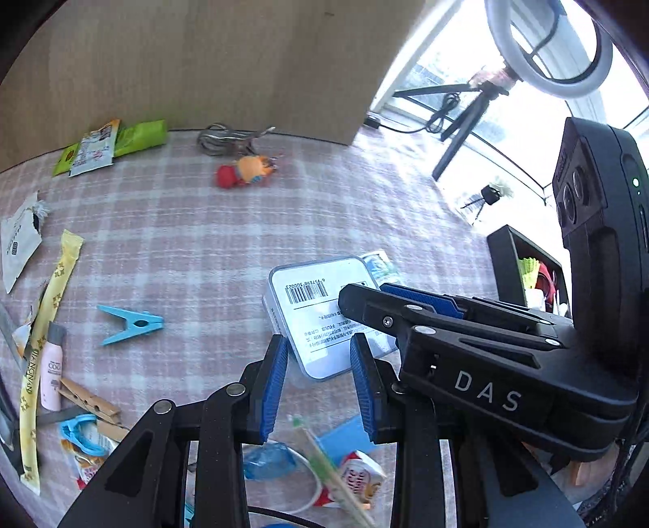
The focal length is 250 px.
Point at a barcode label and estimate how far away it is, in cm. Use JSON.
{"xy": [308, 292], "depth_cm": 11.7}
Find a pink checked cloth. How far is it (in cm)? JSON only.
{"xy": [227, 244], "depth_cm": 17.5}
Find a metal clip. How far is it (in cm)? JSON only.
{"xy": [227, 140], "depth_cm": 18.1}
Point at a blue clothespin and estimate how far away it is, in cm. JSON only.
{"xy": [130, 325], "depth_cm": 12.4}
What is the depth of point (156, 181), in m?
0.17
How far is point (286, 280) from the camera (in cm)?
11.6
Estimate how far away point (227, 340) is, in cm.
15.4
